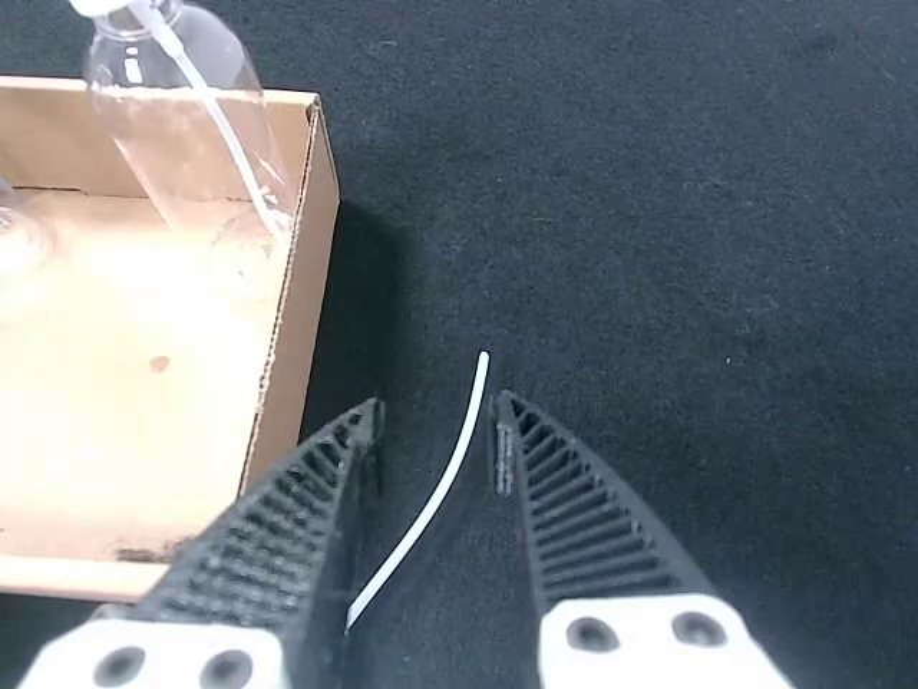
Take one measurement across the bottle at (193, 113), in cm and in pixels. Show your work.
Physical size: about 3.8 cm
Edge pixels: (115, 139), (261, 91)
Size in pixels = sqrt((261 - 115)^2 + (139 - 91)^2) = 154 px
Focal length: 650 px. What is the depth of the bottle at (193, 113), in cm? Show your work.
Depth = focal length * physical size / size in pixels = 650 * 3.8 / 154 = 16.0 cm
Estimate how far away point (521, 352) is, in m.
0.220
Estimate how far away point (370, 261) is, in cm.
23.8
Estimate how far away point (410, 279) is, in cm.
23.4
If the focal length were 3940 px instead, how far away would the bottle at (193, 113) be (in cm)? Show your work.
Depth = focal length * physical size / size in pixels = 3940 * 3.8 / 154 = 97.2 cm
